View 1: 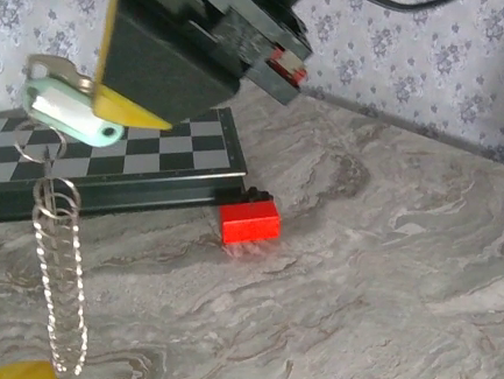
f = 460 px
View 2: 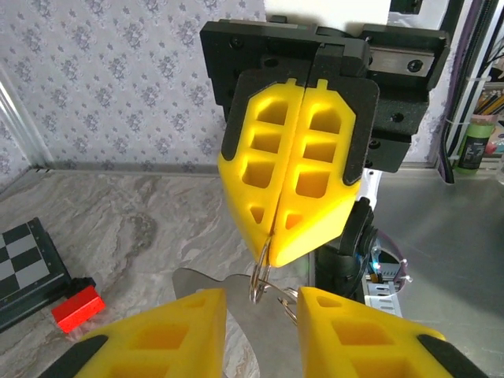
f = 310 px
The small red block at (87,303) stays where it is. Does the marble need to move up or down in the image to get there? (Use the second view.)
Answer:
Down.
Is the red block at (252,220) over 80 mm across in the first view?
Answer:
No.
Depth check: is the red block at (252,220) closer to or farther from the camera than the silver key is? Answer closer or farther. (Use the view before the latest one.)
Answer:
Farther.
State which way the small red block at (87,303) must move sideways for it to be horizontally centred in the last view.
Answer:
Right.
